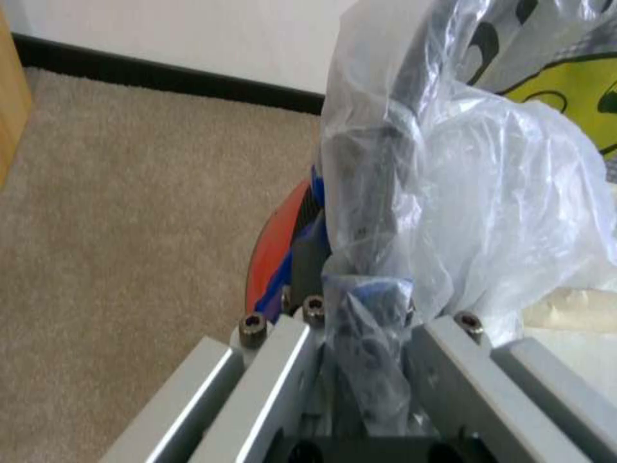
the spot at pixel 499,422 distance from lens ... 62mm
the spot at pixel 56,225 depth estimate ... 502mm
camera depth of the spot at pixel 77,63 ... 646mm
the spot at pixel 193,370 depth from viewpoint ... 76mm
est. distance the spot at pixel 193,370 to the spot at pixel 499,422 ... 68mm
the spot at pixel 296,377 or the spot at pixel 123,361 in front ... the spot at pixel 296,377
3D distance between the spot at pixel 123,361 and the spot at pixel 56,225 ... 212mm
